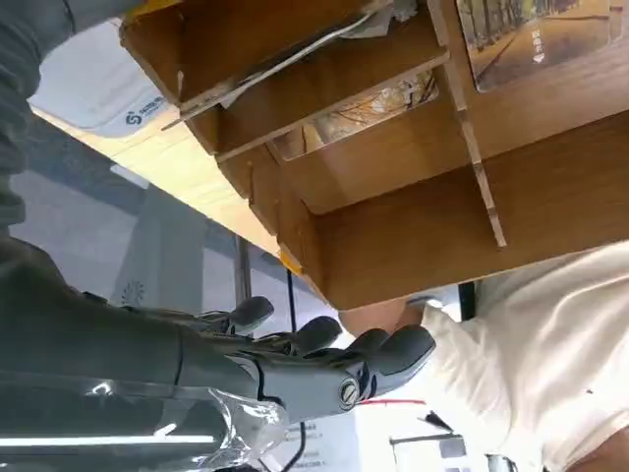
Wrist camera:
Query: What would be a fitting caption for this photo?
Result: A dark robotic hand reaches beside a wooden compartment box holding picture cards.
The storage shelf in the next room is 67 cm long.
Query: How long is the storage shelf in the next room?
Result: 67 cm
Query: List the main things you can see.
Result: Robotic hand, wooden divided box, picture cards, person in clothing, black cable, clear plastic wrap
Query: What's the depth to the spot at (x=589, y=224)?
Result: Looks like 0.196 metres.
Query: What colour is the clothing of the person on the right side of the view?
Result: The person's clothing is a pale cream or off-white colour.
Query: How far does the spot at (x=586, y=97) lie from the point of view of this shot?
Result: Looks like 0.201 metres.
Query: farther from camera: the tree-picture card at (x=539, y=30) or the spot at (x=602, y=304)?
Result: The spot at (x=602, y=304) is further away.
